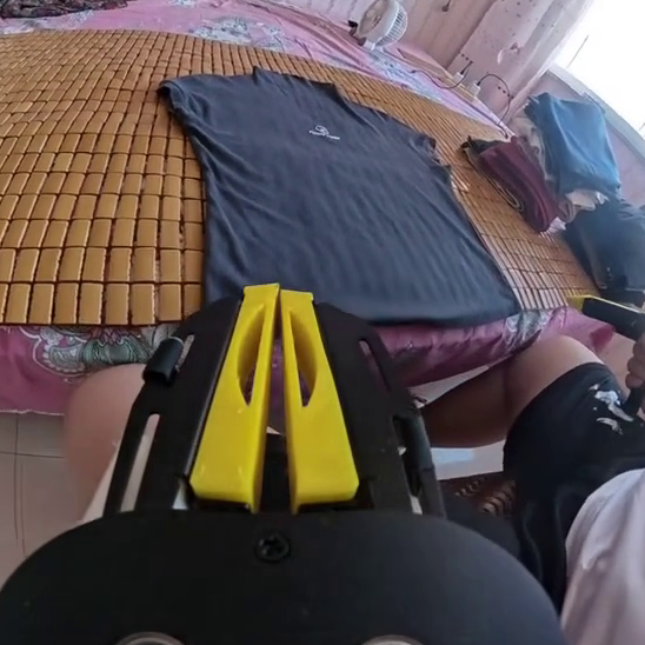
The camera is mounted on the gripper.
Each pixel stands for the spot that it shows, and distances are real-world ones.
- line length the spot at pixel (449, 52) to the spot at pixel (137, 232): 306.4 cm
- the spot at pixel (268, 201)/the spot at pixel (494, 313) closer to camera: The spot at pixel (268, 201)
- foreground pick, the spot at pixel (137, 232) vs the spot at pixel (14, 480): The spot at pixel (137, 232)
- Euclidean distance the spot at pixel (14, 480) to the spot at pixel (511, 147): 167.3 cm
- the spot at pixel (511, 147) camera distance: 83.3 cm
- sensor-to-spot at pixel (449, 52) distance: 210.6 cm
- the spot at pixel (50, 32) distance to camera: 52.5 cm
